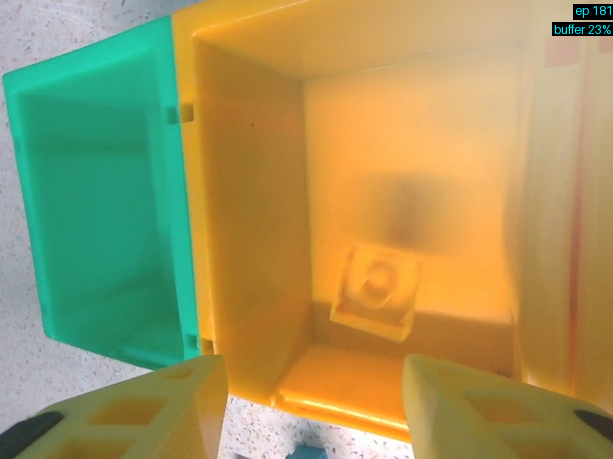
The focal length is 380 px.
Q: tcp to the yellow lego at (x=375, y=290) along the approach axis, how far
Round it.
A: about 9 cm
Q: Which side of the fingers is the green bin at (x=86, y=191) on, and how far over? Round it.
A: 13 cm left
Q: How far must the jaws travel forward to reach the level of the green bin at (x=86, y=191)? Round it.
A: about 14 cm
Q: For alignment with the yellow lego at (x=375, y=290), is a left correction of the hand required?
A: no
